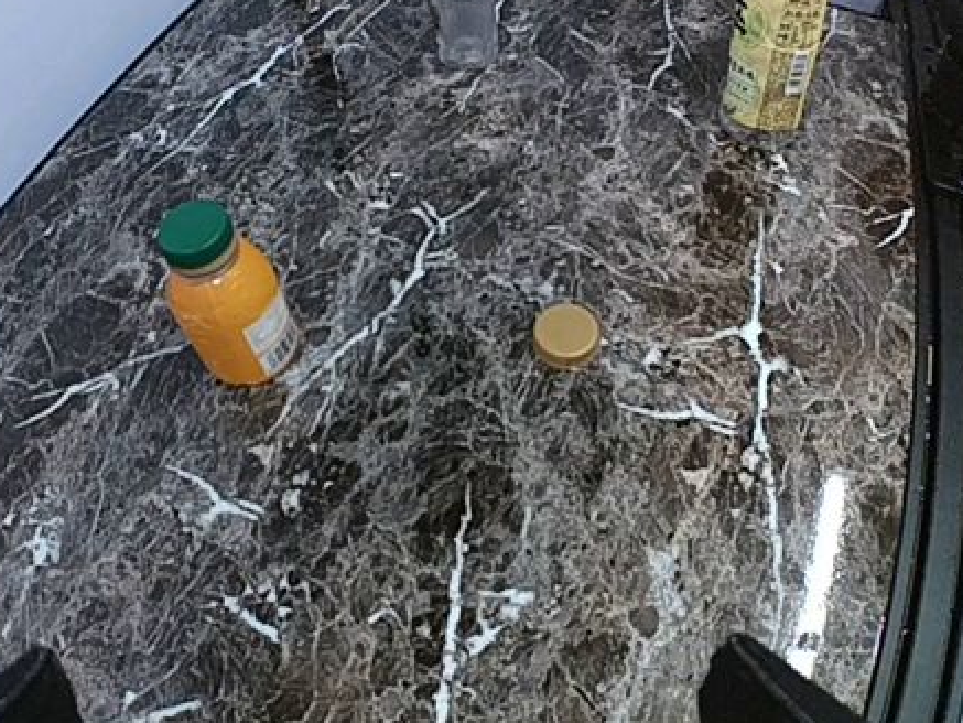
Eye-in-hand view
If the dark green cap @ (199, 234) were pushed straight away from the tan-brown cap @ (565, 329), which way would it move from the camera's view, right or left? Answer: left
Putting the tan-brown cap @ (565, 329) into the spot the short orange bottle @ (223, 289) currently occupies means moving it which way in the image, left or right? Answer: left
